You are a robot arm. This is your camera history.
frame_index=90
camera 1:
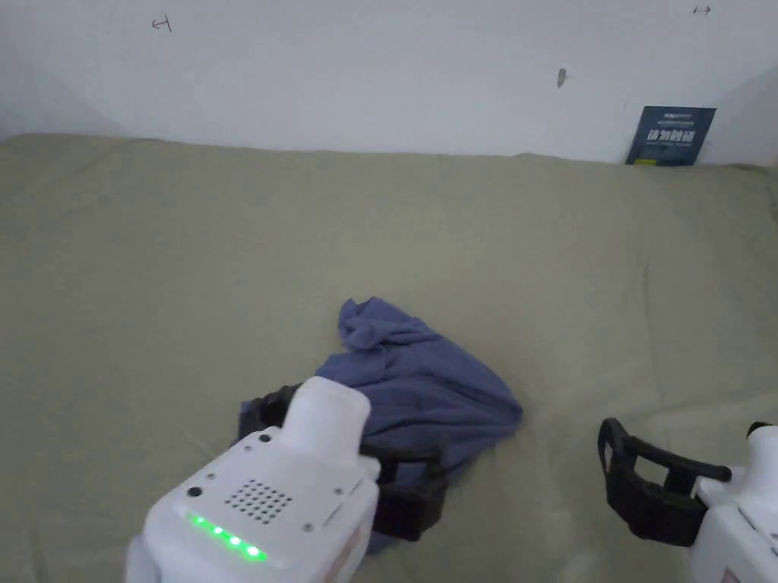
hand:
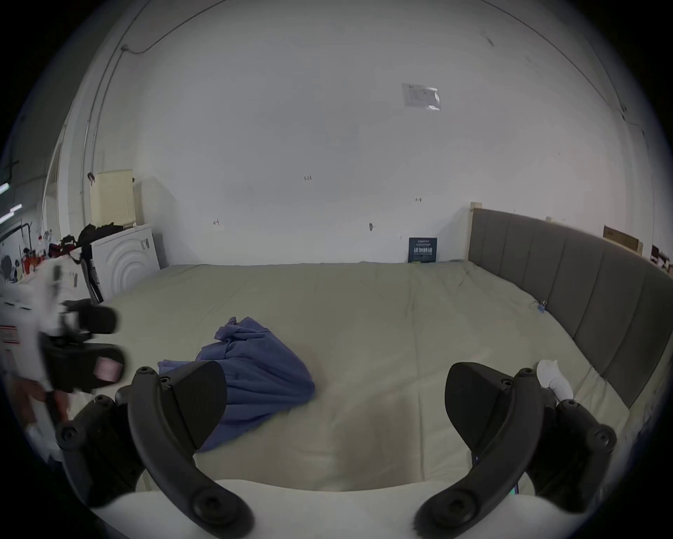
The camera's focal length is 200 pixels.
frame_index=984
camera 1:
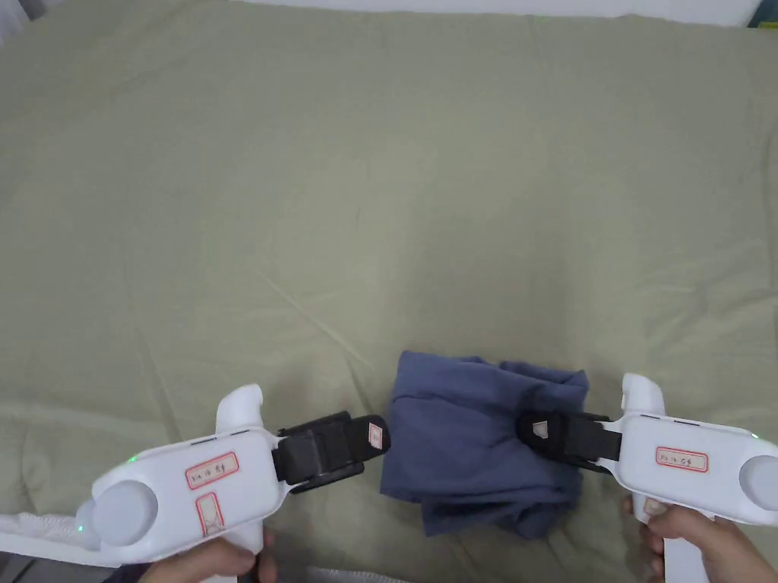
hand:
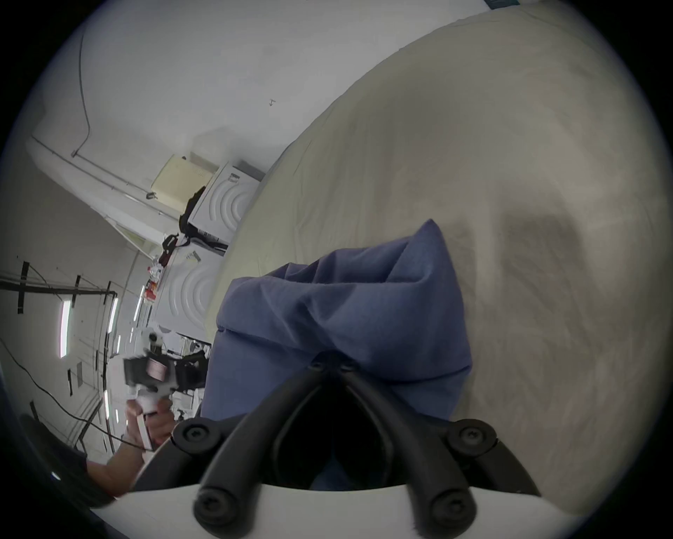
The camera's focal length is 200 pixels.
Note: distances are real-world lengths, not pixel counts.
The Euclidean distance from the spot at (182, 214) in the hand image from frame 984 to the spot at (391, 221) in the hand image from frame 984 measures 1876 mm.
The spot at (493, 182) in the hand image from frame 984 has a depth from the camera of 79 mm.
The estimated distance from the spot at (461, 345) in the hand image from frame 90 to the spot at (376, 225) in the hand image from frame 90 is 803 mm.
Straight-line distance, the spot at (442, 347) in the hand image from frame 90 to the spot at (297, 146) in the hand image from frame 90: 1124 mm.
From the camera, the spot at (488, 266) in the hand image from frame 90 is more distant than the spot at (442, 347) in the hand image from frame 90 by 363 mm.
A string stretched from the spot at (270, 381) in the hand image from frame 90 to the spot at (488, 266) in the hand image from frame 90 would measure 979 mm.
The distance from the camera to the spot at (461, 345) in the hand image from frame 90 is 397 mm.
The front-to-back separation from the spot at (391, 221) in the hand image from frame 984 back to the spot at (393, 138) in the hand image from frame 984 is 37 mm.
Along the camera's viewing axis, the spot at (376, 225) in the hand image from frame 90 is 1074 mm out.
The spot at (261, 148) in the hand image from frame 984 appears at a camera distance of 1199 mm.
